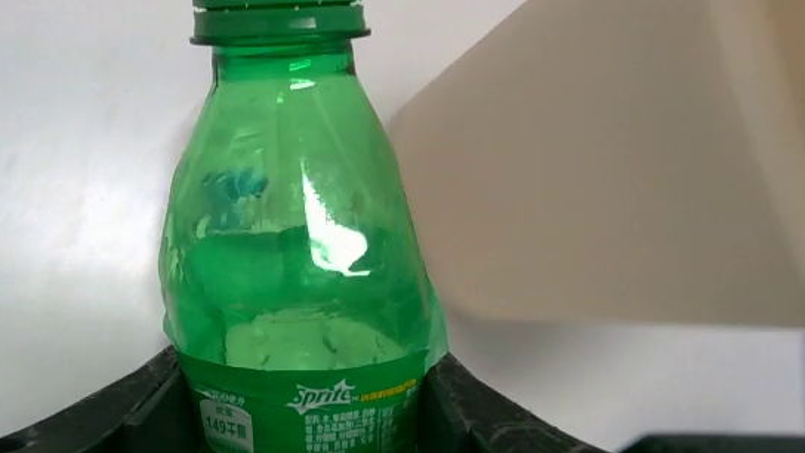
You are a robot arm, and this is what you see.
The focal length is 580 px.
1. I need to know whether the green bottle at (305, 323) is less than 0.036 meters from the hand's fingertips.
No.
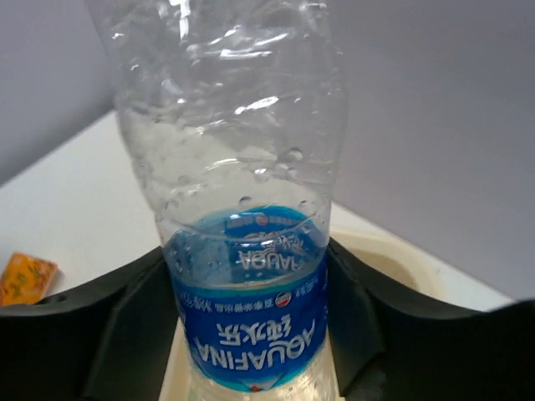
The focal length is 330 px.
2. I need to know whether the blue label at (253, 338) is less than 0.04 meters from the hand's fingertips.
No.
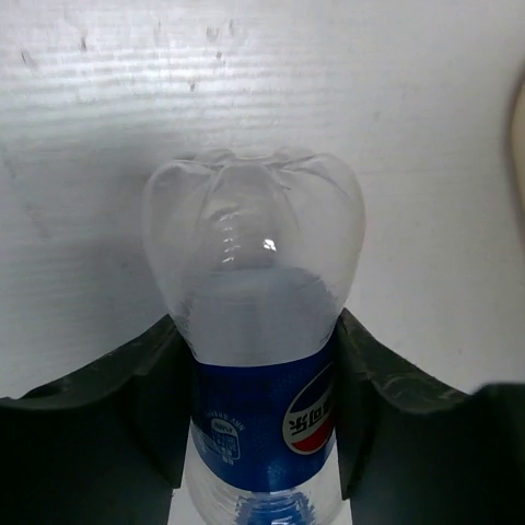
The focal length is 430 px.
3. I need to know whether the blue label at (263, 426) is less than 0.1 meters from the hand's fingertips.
Yes.
